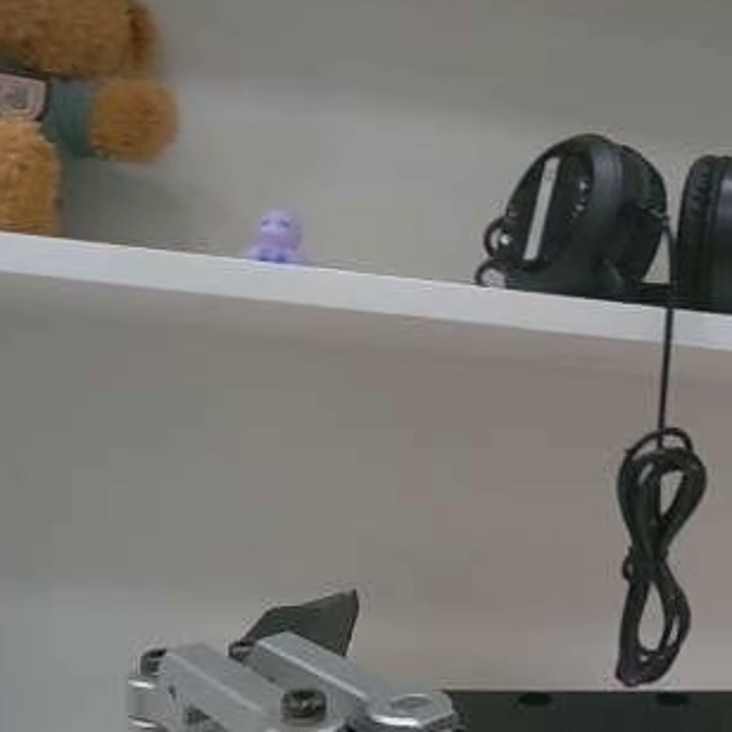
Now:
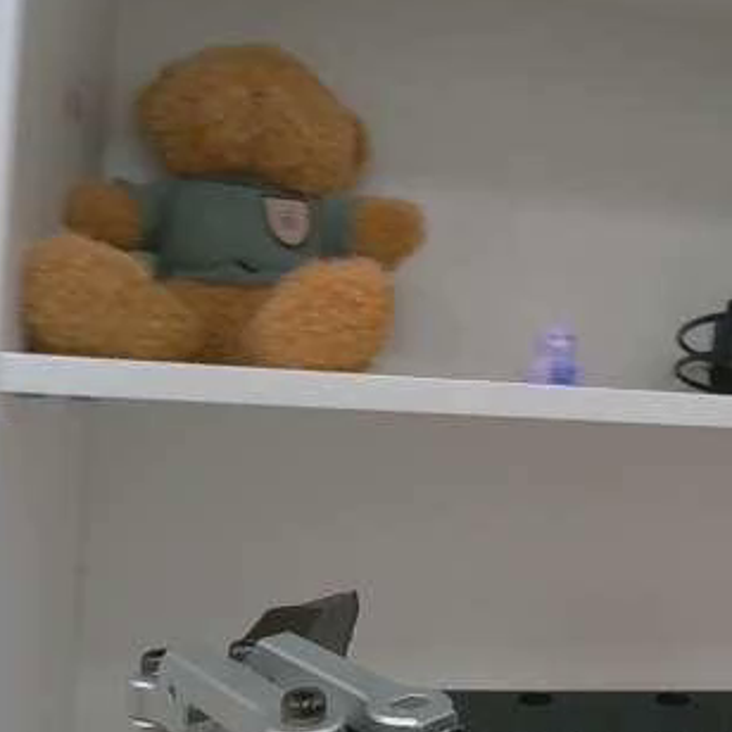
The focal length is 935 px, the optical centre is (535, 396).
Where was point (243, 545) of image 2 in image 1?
[5, 459]
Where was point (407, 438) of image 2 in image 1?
[193, 357]
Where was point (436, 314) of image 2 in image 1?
[232, 224]
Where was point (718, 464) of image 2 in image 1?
[559, 410]
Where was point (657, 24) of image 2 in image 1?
out of view
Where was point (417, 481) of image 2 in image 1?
[201, 404]
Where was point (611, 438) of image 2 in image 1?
[430, 372]
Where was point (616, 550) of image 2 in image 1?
[430, 497]
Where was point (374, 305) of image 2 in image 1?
[9, 161]
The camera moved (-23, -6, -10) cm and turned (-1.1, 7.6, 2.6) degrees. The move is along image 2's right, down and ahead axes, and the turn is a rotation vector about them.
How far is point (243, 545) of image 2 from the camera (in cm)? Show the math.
Match in image 1: (5, 459)
Lens distortion: small
Corrected for the turn = (5, 459) rotated by (1.1, -7.6, -2.6) degrees = (-169, 475)
Shift in x = -169 - 243 = -412 px
Pixels from centre = -169 - 535 = -704 px
Depth = (focal length * move right - pixels from centre * move ahead) / shift = (935 * (-23) - (-704) * (-10)) / (-412) = (-21505 - 7040) / (-412) = -28545 / (-412) = 69.3 cm
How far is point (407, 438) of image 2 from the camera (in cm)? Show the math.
Match in image 1: (193, 357)
Lens distortion: small
Corrected for the turn = (193, 357) rotated by (1.1, -7.6, -2.6) degrees = (42, 356)
Shift in x = 42 - 407 = -365 px
Pixels from centre = 42 - 535 = -493 px
Depth = (focal length * move right - pixels from centre * move ahead) / shift = (935 * (-23) - (-493) * (-10)) / (-365) = (-21505 - 4930) / (-365) = -26435 / (-365) = 72.4 cm
